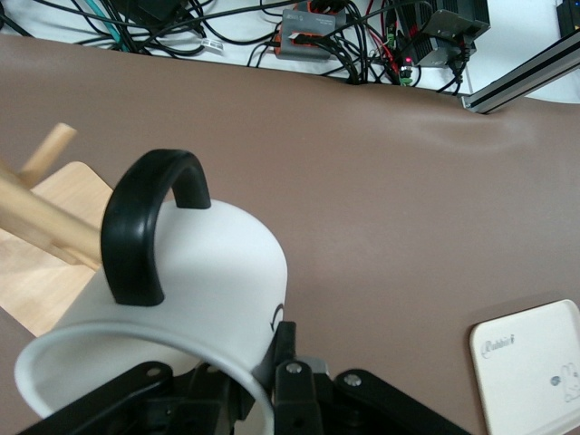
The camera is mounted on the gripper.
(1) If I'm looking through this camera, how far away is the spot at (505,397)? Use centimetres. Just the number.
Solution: 60.4
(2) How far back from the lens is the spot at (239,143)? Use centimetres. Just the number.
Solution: 50.5
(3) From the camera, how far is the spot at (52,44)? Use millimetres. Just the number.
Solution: 432
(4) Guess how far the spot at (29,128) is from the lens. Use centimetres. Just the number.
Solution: 40.7
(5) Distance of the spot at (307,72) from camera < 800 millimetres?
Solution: yes
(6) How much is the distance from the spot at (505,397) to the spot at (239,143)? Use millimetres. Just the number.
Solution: 618
